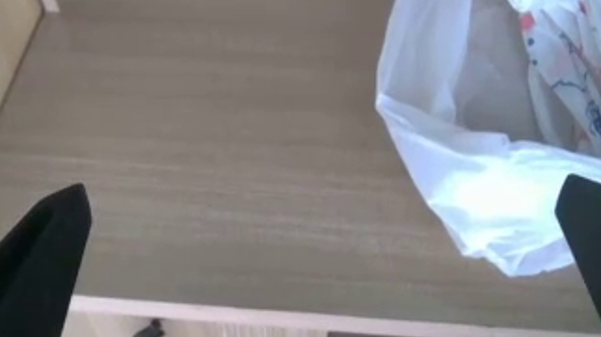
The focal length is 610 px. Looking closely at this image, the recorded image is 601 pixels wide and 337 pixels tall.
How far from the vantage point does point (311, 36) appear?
63.9 cm

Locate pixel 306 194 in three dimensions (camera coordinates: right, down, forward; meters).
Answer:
(0.003, 0.023, 0.515)

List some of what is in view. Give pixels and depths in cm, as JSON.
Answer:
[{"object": "translucent shopping bag", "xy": [516, 86], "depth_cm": 59.8}]

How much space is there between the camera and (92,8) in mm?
649

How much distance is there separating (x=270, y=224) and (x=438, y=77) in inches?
7.16

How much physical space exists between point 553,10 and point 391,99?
0.213 meters

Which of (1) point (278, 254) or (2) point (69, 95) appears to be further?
(2) point (69, 95)

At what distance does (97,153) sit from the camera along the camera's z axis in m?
0.529

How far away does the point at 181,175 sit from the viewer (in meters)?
0.519

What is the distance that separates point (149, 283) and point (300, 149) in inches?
6.96

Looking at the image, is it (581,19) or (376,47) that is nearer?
(581,19)

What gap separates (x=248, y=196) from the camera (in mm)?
510

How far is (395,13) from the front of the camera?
0.520m

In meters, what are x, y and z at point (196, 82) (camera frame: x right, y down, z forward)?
(-0.099, -0.079, 0.589)

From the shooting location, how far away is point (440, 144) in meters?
0.439

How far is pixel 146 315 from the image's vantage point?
48.2 cm

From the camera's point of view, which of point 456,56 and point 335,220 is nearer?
point 335,220

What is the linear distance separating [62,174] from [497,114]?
0.384m
